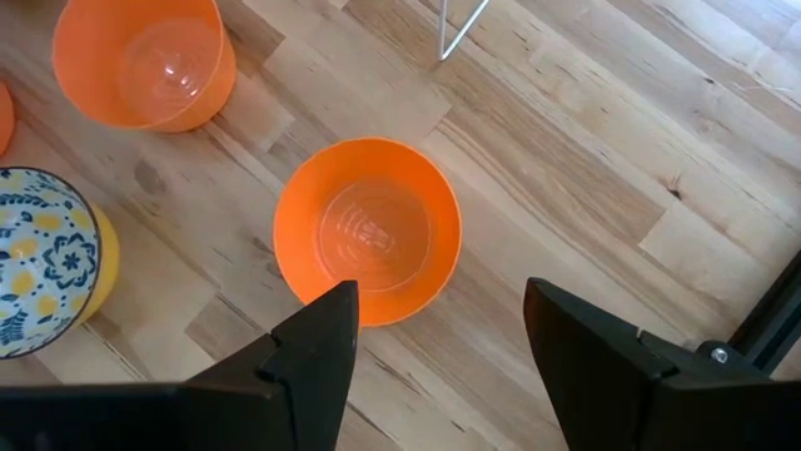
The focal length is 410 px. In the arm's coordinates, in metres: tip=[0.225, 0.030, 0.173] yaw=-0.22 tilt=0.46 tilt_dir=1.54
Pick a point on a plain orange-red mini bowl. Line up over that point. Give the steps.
Plain orange-red mini bowl: pixel (368, 219)
Spot straight below the gripper: (449, 279)
Offset right in the image ≈ -0.059 m
Offset up in the image ≈ 0.042 m
Image right, in the arm's axes = (cos(yaw), sin(yaw)) = (cos(-0.22), sin(-0.22)) = (0.976, -0.218)
Image up, in the arm's axes = (-sin(yaw), cos(yaw)) = (0.218, 0.976)
Move = offset right * image right + offset up * image up = -0.059 * (0.976, -0.218) + 0.042 * (0.218, 0.976) = (-0.048, 0.054) m
Goal = tip + move = (0.225, 0.030) + (-0.048, 0.054) = (0.177, 0.084) m
Distance to move = sqrt((-0.048)^2 + 0.054^2) = 0.072 m
Lined up already (within 0.02 m)? 0.072 >= 0.02, so no
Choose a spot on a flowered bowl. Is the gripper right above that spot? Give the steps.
Flowered bowl: pixel (59, 246)
Spot straight below the gripper: (449, 279)
Offset right in the image ≈ -0.293 m
Offset up in the image ≈ 0.023 m
Image right, in the arm's axes = (cos(yaw), sin(yaw)) = (cos(-0.22), sin(-0.22)) = (0.976, -0.218)
Image up, in the arm's axes = (-sin(yaw), cos(yaw)) = (0.218, 0.976)
Move = offset right * image right + offset up * image up = -0.293 * (0.976, -0.218) + 0.023 * (0.218, 0.976) = (-0.281, 0.086) m
Goal = tip + move = (0.225, 0.030) + (-0.281, 0.086) = (-0.056, 0.116) m
Distance to move = sqrt((-0.281)^2 + 0.086^2) = 0.294 m
Lined up (within 0.02 m)? 0.294 >= 0.02, so no
